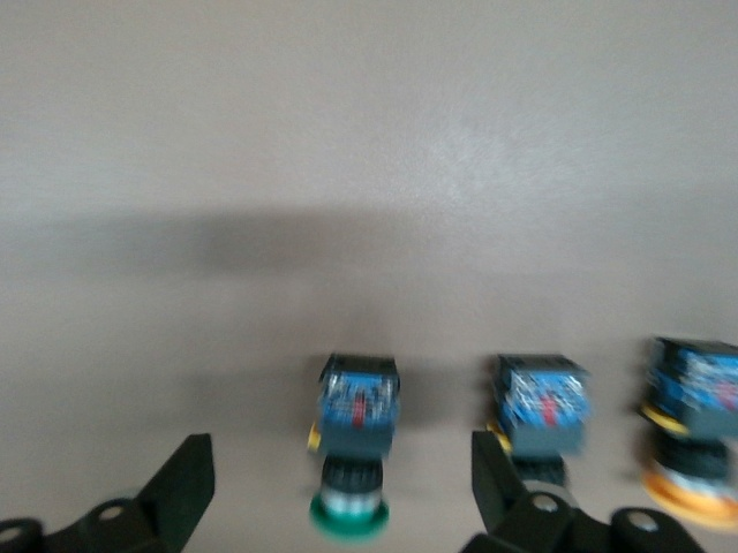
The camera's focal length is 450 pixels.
Operator: Checking: how far is the green-capped button at (355, 442) from the surface at (351, 98)? Measure in inches.
Robot: 5.9
Operator: How far into the scene is the surface at (66, 423), counting from the camera? Measure in inches.
Robot: 8.7
Operator: Would the surface at (305, 536) be more than 20 inches from the camera in this shot?
Robot: no
